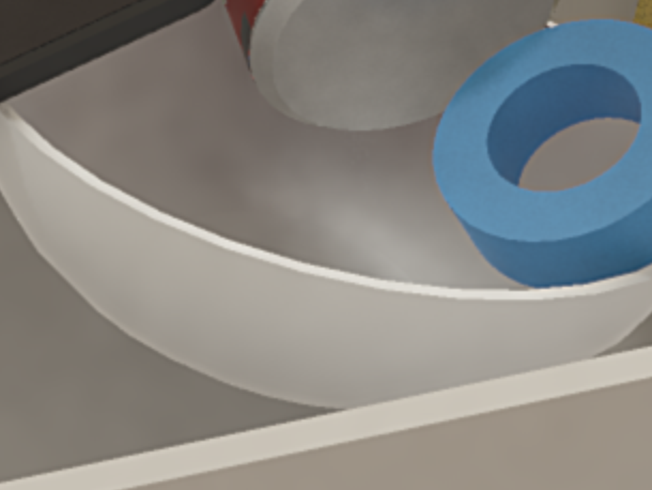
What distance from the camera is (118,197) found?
328 mm

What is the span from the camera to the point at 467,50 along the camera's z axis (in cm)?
40.9

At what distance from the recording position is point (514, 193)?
1.183 ft

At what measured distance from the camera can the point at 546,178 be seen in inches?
17.64

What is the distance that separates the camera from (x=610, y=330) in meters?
0.355

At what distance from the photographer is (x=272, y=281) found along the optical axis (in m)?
0.323
